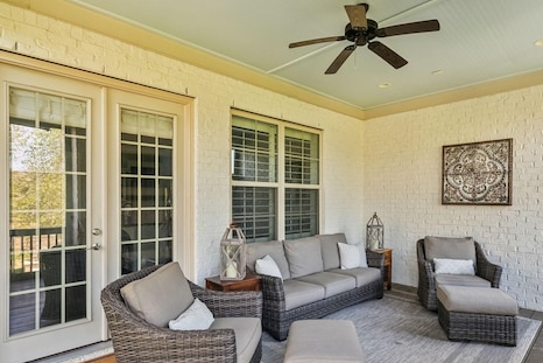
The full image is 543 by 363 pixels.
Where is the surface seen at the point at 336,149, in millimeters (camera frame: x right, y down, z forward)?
(1113, -522, 5512)

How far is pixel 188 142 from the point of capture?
3.80 meters

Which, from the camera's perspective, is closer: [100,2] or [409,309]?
[100,2]

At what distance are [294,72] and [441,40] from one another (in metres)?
1.74

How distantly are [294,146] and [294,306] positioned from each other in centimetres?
253

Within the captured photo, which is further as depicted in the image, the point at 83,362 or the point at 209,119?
the point at 209,119

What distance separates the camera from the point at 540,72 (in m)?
3.80

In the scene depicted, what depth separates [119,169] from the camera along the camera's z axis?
10.9 feet

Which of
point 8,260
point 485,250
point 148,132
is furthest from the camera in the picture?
point 485,250

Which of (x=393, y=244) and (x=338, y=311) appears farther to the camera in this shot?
(x=393, y=244)

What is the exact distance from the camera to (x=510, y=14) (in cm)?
274

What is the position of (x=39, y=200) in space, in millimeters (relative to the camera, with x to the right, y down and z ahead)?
(-1930, 168, 2920)

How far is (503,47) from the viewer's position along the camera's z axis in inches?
130

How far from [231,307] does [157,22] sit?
263 centimetres

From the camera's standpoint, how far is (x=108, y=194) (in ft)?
10.6

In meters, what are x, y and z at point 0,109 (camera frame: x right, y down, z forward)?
(-2.08, -0.55, 2.78)

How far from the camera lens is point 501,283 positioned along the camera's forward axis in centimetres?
404

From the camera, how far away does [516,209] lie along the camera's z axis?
3993 millimetres

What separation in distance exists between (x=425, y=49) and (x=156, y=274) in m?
3.39

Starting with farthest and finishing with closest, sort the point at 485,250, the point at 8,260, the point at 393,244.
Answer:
1. the point at 393,244
2. the point at 485,250
3. the point at 8,260

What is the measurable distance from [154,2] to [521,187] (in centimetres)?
459

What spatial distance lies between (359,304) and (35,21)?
14.3 feet

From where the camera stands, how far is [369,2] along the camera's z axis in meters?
2.70
